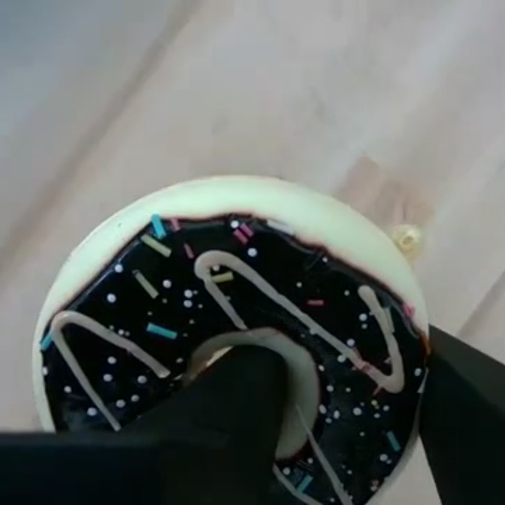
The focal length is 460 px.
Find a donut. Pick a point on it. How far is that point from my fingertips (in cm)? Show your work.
Where the fingertips would meet: pixel (347, 336), depth ≈ 11.0 cm
Donut: pixel (234, 261), depth ≈ 7.7 cm
Ahead = object depth − fingertip depth = 7.7 − 11.0 = -3.3 cm
Right of the fingertips ≈ -2.2 cm
Down from the fingertips ≈ -1.8 cm
Straight-line distance = √(ahead² + right² + down²) = √((-3.3)² + (-2.2)² + (-1.8)²) = 4.4 cm
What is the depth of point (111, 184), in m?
0.196
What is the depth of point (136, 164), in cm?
19.6
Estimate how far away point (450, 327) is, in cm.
20.7
